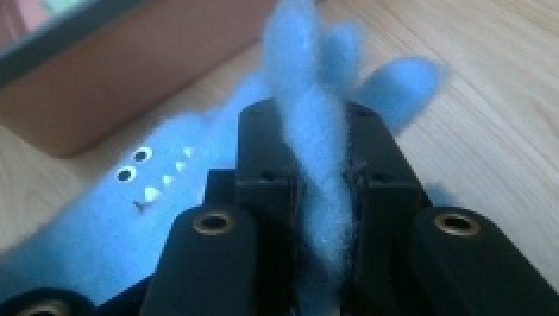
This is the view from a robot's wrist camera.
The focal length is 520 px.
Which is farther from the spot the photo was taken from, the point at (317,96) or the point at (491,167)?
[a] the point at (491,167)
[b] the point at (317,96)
a
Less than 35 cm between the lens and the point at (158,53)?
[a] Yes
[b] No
a
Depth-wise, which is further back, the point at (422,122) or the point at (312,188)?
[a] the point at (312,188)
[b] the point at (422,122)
b
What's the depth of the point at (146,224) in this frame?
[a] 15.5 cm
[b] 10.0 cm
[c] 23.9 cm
b
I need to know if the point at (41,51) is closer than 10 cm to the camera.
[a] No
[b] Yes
a
